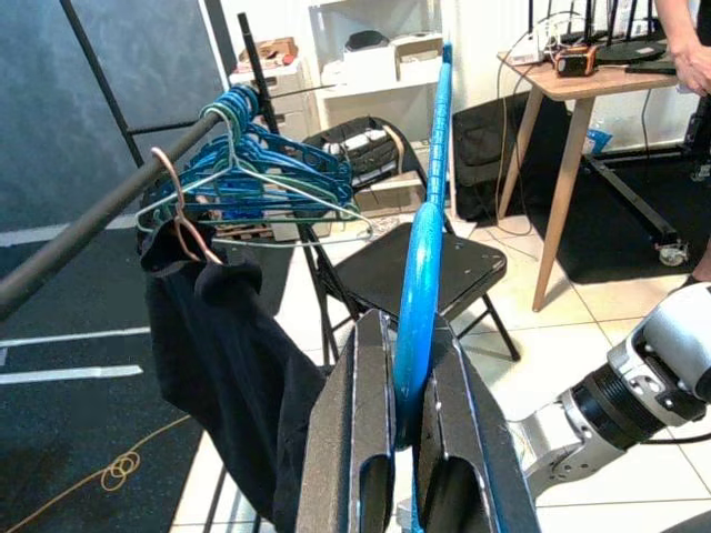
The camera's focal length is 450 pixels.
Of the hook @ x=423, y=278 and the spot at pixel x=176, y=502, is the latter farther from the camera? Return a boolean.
true
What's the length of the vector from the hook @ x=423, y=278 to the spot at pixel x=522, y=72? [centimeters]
The distance is about 129.8 centimeters.
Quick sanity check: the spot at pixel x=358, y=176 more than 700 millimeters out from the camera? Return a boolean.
true
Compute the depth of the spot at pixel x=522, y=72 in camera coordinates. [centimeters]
Looks like 119.1 centimeters.
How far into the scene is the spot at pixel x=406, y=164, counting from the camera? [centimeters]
Depth: 109.0 centimeters.
